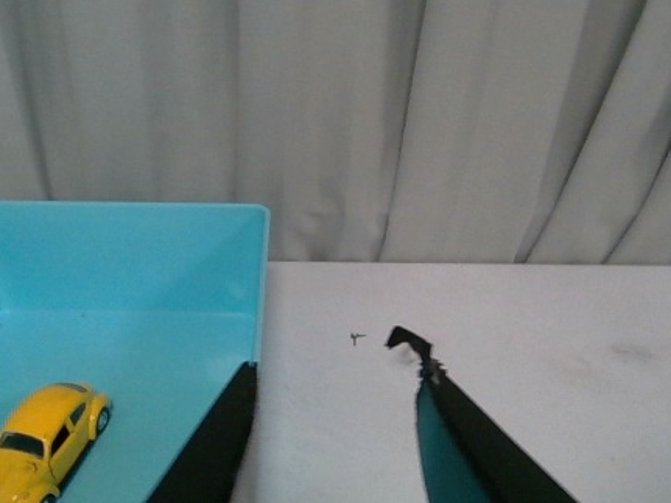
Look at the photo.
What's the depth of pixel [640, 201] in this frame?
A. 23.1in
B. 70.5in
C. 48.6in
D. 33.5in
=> A
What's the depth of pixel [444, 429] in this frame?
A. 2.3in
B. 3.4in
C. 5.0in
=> B
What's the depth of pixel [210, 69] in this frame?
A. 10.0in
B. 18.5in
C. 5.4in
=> B
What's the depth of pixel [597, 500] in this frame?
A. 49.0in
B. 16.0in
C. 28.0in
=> B
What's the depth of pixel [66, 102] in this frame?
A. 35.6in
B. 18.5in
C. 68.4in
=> B
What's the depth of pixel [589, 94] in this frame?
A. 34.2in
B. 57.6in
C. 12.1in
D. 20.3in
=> D
